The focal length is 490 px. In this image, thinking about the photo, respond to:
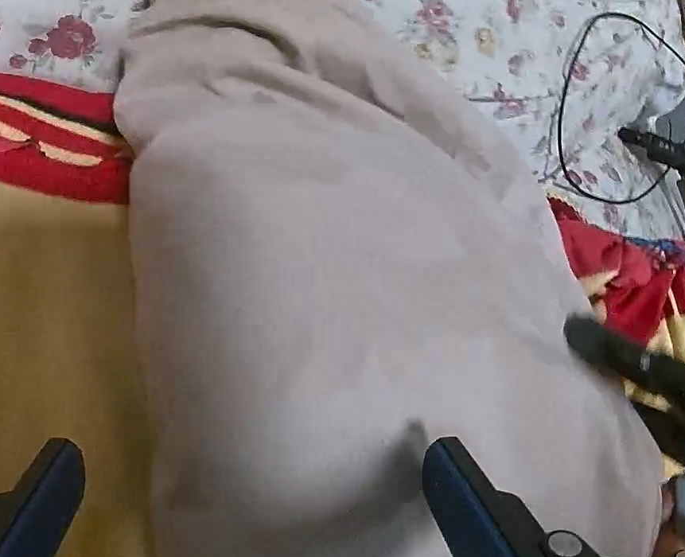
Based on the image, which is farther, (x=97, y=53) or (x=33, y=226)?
(x=97, y=53)

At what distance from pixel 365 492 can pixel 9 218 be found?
158 mm

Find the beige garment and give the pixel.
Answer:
[341, 348]

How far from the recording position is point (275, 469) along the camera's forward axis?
110mm

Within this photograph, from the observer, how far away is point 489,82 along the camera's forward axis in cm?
34.8

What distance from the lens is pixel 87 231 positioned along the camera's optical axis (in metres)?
0.18

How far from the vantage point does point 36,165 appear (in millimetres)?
177

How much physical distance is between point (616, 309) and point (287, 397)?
1.170 feet

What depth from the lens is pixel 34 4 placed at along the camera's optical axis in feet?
0.55

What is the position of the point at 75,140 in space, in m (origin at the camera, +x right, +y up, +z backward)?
(-0.121, 0.067, -0.197)

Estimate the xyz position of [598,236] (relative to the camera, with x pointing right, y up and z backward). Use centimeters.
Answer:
(23.8, 4.1, -40.8)

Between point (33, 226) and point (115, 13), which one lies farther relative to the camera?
point (115, 13)

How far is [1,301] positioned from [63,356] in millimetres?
29

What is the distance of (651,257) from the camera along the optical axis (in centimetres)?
41.4

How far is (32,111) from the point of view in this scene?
186mm

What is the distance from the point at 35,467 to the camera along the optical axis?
0.08 m

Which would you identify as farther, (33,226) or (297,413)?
(33,226)
